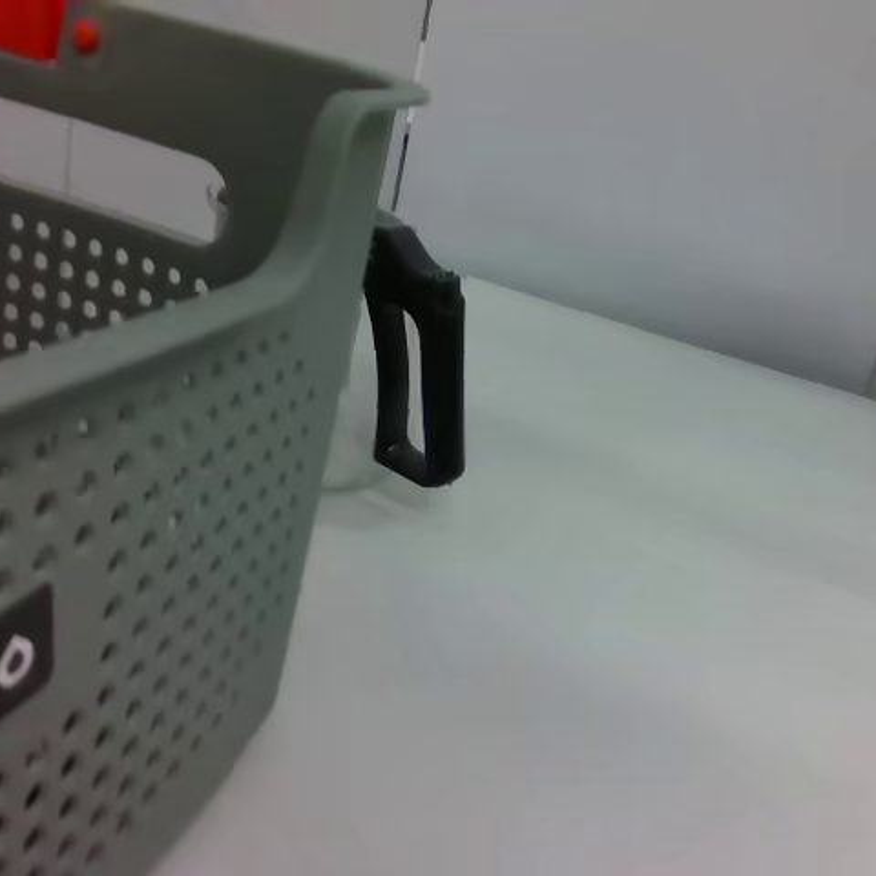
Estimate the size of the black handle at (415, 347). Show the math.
Real span ~ 10.5 cm
Edges: (415, 234), (415, 482)
Span in pixels = 482 - 234 = 248 px
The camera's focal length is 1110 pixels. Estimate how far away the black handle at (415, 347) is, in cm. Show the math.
Depth = focal length * real span / span in pixels = 1110 * 10.5 / 248 = 47.0 cm
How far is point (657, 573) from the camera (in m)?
0.495
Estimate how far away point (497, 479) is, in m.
0.552
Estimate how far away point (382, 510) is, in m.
0.498
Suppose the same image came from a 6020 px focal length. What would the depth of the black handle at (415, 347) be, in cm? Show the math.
Depth = focal length * real span / span in pixels = 6020 * 10.5 / 248 = 254.9 cm
